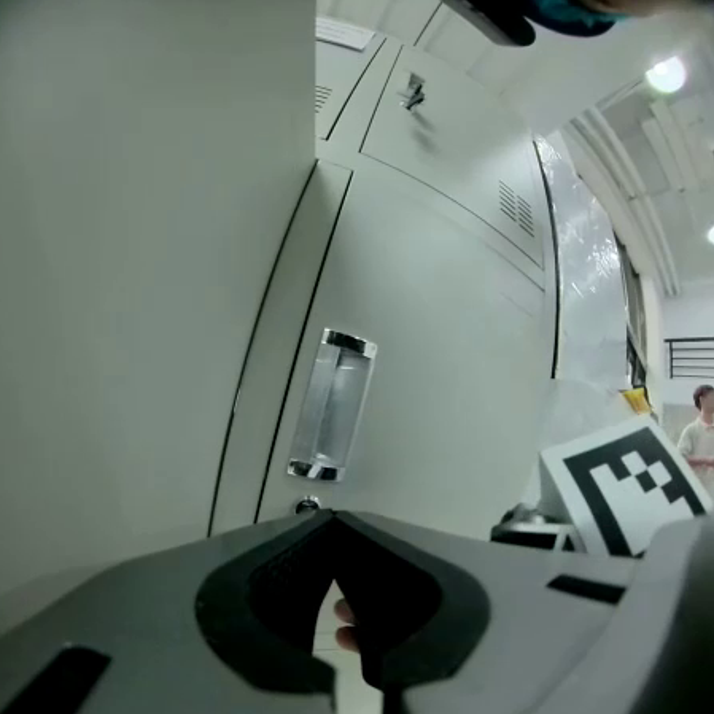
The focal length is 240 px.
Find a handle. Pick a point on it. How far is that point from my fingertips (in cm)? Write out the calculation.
Where the fingertips would meet: at (347, 501), depth ≈ 11.0 cm
Handle: at (344, 361), depth ≈ 17.1 cm
Ahead = object depth − fingertip depth = 17.1 − 11.0 = 6.1 cm
Right of the fingertips ≈ 0.2 cm
Down from the fingertips ≈ -7.4 cm
Total distance = √(ahead² + right² + down²) = √(6.1² + 0.2² + (-7.4)²) = 9.6 cm
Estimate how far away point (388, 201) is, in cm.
17.6
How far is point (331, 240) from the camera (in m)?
0.166
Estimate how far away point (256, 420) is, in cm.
15.8
